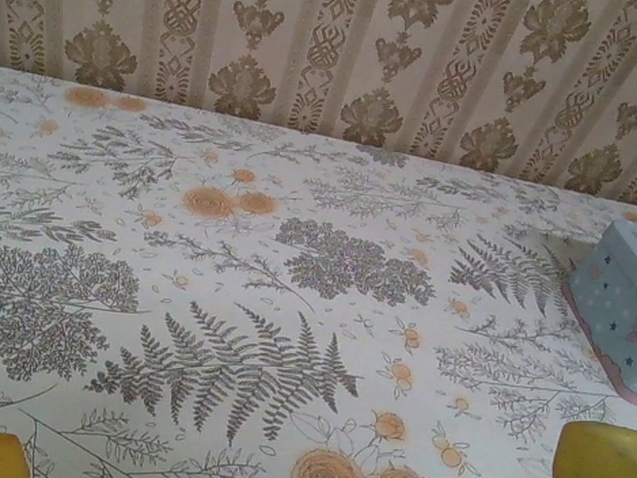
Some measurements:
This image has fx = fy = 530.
Kindly provide the distance between point (477, 48) and point (139, 376). [millimeters] Digits only.
Answer: 454
Kindly provide the distance between point (427, 317) and point (614, 311). [millimeters] Digits only.
Answer: 145
Kindly provide the distance between point (178, 262) and point (624, 447). [millimeters] Digits only.
Answer: 318
Is point (624, 447) nearer to the point the photo was taken from than point (178, 262)? (yes/no)
Answer: Yes
Give me the depth of point (477, 48). [millimeters] Digits only.
Answer: 547
